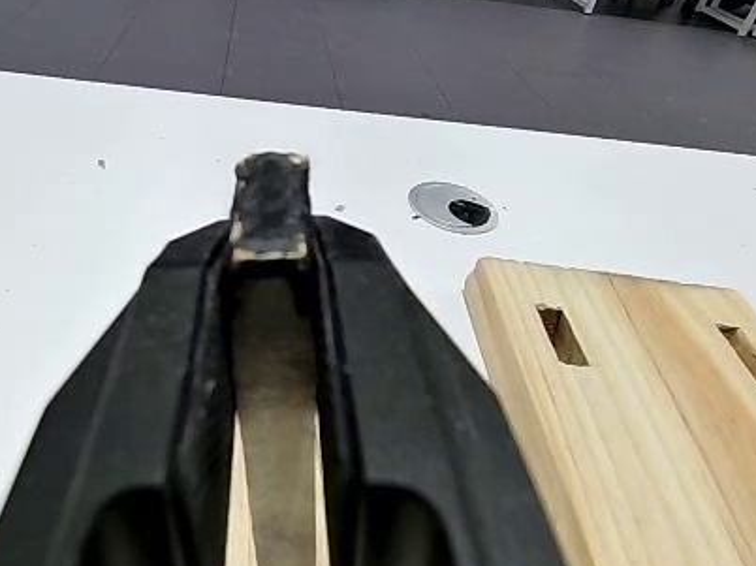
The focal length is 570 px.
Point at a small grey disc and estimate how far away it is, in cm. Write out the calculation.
Location: (452, 207)
Edges: (408, 197), (497, 219)
Apparent span = √((497 − 408)² + (219 − 197)²) = 92 px
Actual span ≈ 6.4 cm
Depth = focal length × actual span ÷ apparent span = 570 × 6.4 ÷ 92 = 39.7 cm
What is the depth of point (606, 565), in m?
0.18
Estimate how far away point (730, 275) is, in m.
0.38
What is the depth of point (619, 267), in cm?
37.1
